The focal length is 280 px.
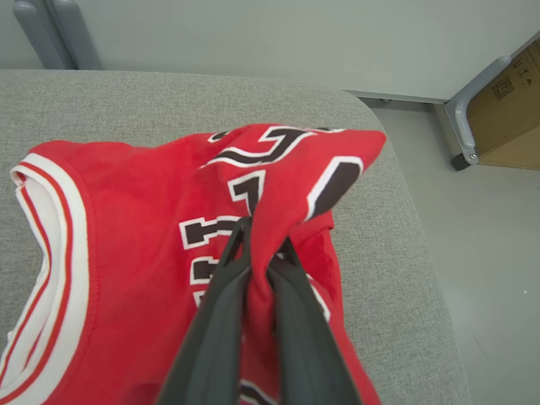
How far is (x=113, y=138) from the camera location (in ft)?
0.711

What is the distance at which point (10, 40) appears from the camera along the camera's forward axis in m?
0.409

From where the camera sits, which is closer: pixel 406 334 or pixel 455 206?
pixel 406 334

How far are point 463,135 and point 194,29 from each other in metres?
0.772

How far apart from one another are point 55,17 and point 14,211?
415 mm

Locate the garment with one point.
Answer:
(141, 236)

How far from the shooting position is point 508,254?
785 millimetres

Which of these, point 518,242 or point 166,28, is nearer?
point 166,28

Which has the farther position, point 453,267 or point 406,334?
point 453,267

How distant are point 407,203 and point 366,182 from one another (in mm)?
44

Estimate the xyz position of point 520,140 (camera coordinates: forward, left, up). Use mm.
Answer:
(759, -656, 163)

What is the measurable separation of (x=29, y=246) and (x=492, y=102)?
104.8cm

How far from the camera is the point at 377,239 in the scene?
251 mm

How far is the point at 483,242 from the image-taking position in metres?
0.782

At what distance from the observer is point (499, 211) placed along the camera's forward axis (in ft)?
2.711

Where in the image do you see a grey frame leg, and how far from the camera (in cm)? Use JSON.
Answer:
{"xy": [464, 126], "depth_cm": 82.3}

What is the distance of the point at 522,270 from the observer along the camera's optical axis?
0.776 metres

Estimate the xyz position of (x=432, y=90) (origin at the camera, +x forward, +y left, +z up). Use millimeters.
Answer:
(765, -432, 299)

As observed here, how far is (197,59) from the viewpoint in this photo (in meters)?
0.543
